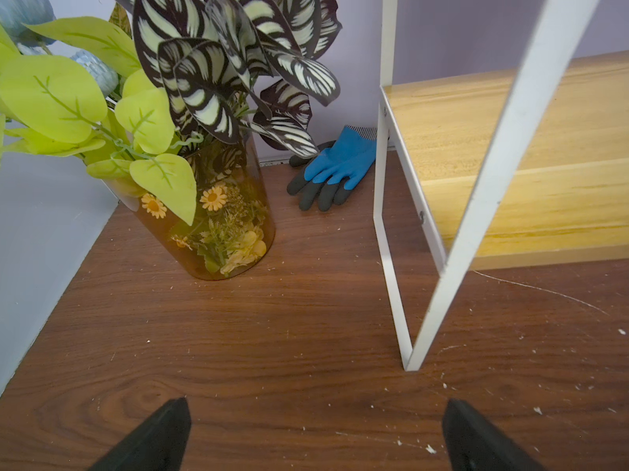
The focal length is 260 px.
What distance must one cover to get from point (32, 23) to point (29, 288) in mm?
348

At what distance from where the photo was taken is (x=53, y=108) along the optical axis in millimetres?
157

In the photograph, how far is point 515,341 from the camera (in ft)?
0.840

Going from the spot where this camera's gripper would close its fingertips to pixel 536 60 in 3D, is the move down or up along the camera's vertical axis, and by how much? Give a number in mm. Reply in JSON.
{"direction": "up", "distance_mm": 103}

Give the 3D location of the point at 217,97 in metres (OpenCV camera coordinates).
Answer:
(-0.055, -0.072, 0.153)

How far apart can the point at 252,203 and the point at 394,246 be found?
0.604ft

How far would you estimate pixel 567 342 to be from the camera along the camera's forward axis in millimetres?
252

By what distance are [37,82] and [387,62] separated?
0.807 ft

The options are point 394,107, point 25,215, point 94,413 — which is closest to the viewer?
point 394,107

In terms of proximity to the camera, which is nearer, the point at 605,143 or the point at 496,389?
the point at 605,143

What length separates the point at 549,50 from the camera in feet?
0.256

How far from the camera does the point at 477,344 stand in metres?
0.258

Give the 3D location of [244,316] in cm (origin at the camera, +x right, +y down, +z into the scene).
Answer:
(-8.2, 9.0, 30.3)

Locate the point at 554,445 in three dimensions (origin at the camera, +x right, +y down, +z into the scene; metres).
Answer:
(0.192, 0.157, 0.204)

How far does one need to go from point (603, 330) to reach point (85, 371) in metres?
0.540

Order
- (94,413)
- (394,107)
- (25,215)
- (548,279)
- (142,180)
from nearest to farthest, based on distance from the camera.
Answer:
(142,180) < (394,107) < (94,413) < (548,279) < (25,215)

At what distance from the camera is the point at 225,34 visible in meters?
0.142

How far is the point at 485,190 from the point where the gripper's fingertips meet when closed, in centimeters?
10.1

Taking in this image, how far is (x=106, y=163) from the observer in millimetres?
168

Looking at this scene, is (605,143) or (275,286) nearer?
(605,143)

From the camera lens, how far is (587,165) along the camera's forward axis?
0.519 ft

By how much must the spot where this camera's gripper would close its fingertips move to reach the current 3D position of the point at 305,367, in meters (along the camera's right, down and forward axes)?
(-0.008, 0.070, 0.168)

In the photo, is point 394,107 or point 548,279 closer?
point 394,107

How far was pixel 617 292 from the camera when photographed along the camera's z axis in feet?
0.909

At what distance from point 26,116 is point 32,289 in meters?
0.346

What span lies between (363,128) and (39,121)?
423 mm

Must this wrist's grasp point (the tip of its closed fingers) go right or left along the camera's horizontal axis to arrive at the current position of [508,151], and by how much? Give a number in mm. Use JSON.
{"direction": "right", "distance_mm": 69}
